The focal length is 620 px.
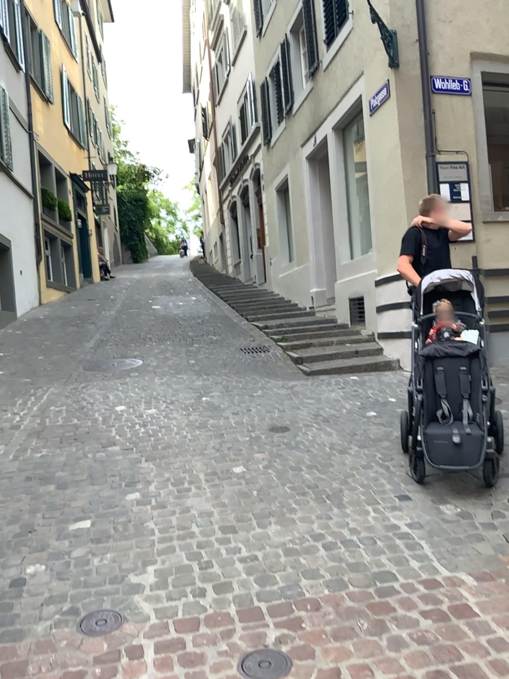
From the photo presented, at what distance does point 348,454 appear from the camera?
4.22 meters

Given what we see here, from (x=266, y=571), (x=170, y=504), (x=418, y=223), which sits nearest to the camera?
(x=266, y=571)

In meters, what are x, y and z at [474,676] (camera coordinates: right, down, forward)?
(0.72, 1.11, 2.06)

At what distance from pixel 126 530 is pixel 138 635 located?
3.00 feet

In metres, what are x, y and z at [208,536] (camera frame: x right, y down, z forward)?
(-0.23, 0.98, 3.12)

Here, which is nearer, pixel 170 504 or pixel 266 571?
pixel 266 571

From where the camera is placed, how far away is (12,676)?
2133 millimetres

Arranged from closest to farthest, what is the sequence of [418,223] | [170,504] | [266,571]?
1. [266,571]
2. [170,504]
3. [418,223]

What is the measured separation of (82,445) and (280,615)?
2.64 metres

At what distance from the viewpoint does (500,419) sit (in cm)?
460

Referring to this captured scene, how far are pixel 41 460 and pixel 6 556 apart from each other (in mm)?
1453

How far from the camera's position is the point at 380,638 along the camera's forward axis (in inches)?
89.3

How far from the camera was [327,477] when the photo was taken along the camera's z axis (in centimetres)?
382

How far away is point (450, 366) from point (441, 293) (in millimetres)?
656

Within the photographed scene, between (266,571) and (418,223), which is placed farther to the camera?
(418,223)

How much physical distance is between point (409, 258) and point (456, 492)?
1935mm

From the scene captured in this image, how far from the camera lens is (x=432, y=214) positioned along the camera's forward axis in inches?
190

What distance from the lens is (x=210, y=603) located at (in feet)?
8.31

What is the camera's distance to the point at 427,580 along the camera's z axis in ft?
8.71

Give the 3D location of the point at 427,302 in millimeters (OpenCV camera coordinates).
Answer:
(1184, -254, 4258)

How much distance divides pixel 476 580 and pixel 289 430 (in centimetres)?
225

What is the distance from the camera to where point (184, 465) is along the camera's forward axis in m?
4.11
